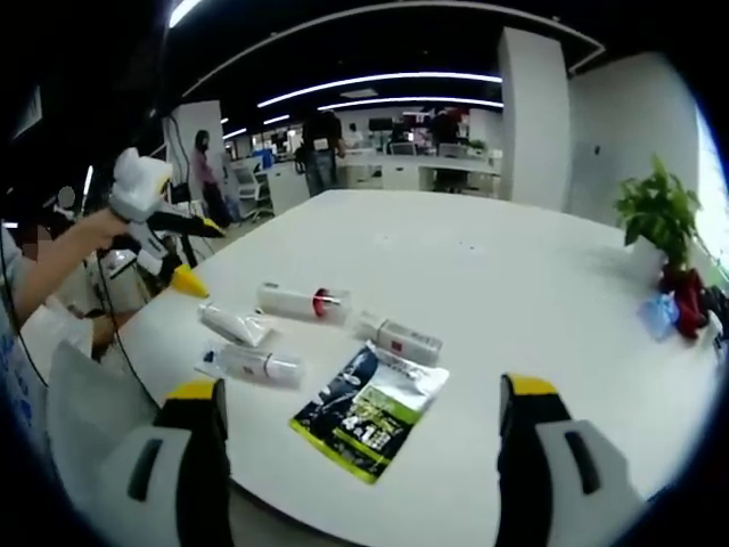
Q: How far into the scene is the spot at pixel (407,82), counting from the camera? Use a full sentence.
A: The range from the camera to the spot at pixel (407,82) is 394.4 cm.
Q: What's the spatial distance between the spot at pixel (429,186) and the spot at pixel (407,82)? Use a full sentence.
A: Measured in 3D, the distance from the spot at pixel (429,186) to the spot at pixel (407,82) is 344.3 cm.
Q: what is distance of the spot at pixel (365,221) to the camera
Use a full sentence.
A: The range from the camera to the spot at pixel (365,221) is 74.3 cm.
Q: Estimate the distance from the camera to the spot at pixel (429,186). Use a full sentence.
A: The distance from the camera to the spot at pixel (429,186) is 255.7 cm.
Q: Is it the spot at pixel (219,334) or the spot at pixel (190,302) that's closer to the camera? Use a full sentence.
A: Between the spot at pixel (219,334) and the spot at pixel (190,302), the one that comes first in depth is the spot at pixel (219,334).
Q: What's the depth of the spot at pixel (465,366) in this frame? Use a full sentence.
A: Measured from the camera, the spot at pixel (465,366) is 26.6 cm away.
